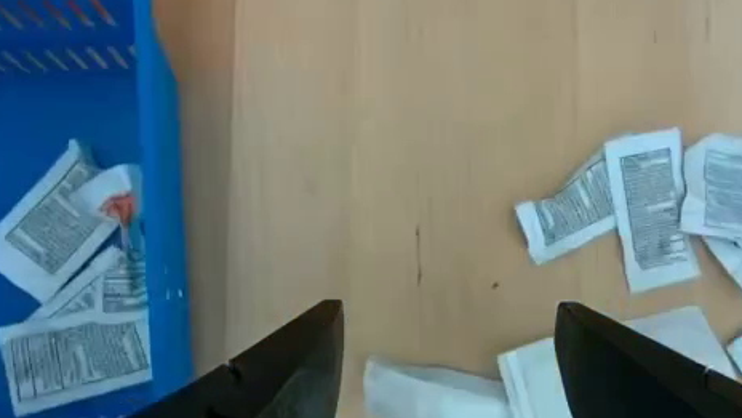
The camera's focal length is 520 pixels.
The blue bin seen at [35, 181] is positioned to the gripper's left.
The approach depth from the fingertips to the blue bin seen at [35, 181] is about 9.1 cm.
